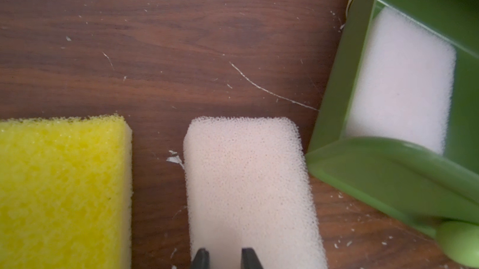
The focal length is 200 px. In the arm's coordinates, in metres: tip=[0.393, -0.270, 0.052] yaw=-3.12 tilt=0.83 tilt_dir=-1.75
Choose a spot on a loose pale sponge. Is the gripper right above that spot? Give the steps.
Loose pale sponge: at (245, 192)
Where the gripper would land: (219, 248)
Error right in the picture ≈ 0.015 m
Error up in the picture ≈ 0.027 m
Picture right, in the arm's axes = (cos(yaw), sin(yaw)) = (cos(-3.12), sin(-3.12)) = (-1.000, -0.022)
Picture up, in the arm's axes = (-sin(yaw), cos(yaw)) = (0.022, -1.000)
Move = error right × picture right + error up × picture up = 0.015 × (-1.000, -0.022) + 0.027 × (0.022, -1.000) = (-0.014, -0.027) m
New position = tip + move = (0.393, -0.270) + (-0.014, -0.027) = (0.379, -0.297) m
Distance to move = √((-0.014)² + (-0.027)²) = 0.030 m
Lined up (within 0.02 m)? 0.030 ≥ 0.02, so no
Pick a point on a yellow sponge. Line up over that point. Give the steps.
Yellow sponge: at (46, 207)
Where the gripper would land: (219, 248)
Error right in the picture ≈ -0.086 m
Error up in the picture ≈ 0.019 m
Picture right, in the arm's axes = (cos(yaw), sin(yaw)) = (cos(-3.12), sin(-3.12)) = (-1.000, -0.022)
Picture up, in the arm's axes = (-sin(yaw), cos(yaw)) = (0.022, -1.000)
Move = error right × picture right + error up × picture up = -0.086 × (-1.000, -0.022) + 0.019 × (0.022, -1.000) = (0.086, -0.017) m
New position = tip + move = (0.393, -0.270) + (0.086, -0.017) = (0.479, -0.287) m
Distance to move = √(0.086² + (-0.017)²) = 0.088 m
Lined up to begin with (within 0.02 m)? 0.088 ≥ 0.02, so no
